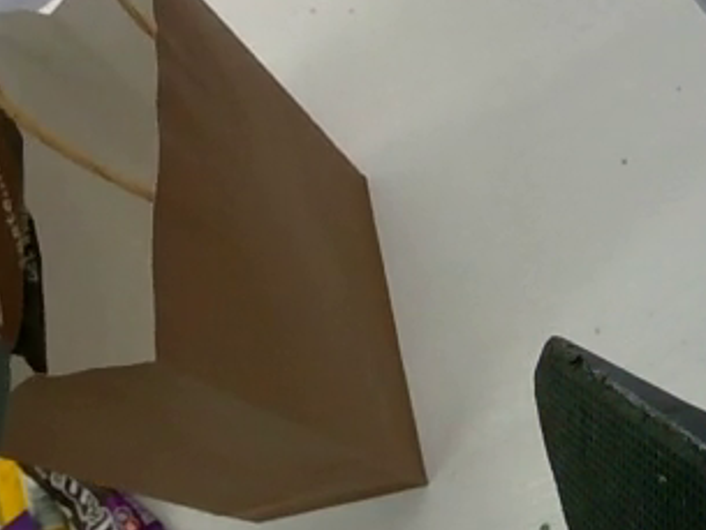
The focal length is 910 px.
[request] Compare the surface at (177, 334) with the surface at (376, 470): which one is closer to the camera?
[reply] the surface at (177, 334)
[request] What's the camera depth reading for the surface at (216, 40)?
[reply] 16.4 inches
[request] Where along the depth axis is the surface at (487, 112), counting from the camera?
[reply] 23.7 inches
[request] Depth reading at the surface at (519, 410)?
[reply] 20.8 inches
